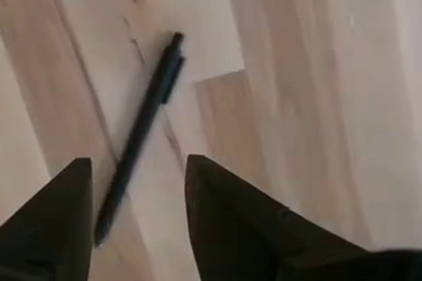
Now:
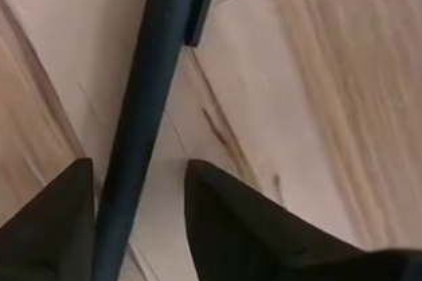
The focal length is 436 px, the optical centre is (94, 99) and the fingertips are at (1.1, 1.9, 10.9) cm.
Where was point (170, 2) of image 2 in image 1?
[160, 87]
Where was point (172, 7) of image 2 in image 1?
[160, 89]
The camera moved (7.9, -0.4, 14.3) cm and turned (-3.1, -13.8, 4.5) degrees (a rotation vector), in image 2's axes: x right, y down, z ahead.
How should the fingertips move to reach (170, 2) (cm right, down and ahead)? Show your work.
In image 1: (160, 87)
Lens distortion: small
With the camera's turn undone = (160, 87) rotated by (3.1, 13.8, -4.5) degrees = (272, 52)
Disparity in x = 272 - 170 = 102 px
Pixels from centre = 272 - 94 = 178 px
Depth = (focal length * move right - pixels from centre * move ahead) / disparity = (436 * 7.9 - 178 * 14.3) / 102 = (3444.4 - 2545.4) / 102 = 899 / 102 = 8.8 cm
Right of the camera = (x - centre x) * depth / focal length = (170 - 94) * 8.8 / 436 = 1.5 cm
Down from the camera = (y - centre y) * depth / focal length = (2 - 99) * 8.8 / 436 = -2.0 cm
From the fingertips = (right, down, depth) - fingertips = (1.5, -2.0, 8.8) - (1.1, 1.9, 10.9) = (0.4, -3.9, -2.1) cm
Between the fingers? no
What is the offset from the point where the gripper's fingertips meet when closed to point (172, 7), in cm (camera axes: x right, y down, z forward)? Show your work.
In image 1: (160, 89)
Lens distortion: small
With the camera's turn undone = (160, 89) rotated by (3.1, 13.8, -4.5) degrees = (272, 54)
Disparity in x = 272 - 172 = 100 px
Pixels from centre = 272 - 94 = 178 px
Depth = (focal length * move right - pixels from centre * move ahead) / disparity = (436 * 7.9 - 178 * 14.3) / 100 = (3444.4 - 2545.4) / 100 = 899 / 100 = 9.0 cm
Right of the camera = (x - centre x) * depth / focal length = (172 - 94) * 9.0 / 436 = 1.6 cm
Down from the camera = (y - centre y) * depth / focal length = (7 - 99) * 9.0 / 436 = -1.9 cm
From the fingertips = (right, down, depth) - fingertips = (1.6, -1.9, 9.0) - (1.1, 1.9, 10.9) = (0.5, -3.8, -1.9) cm
Between the fingers? no
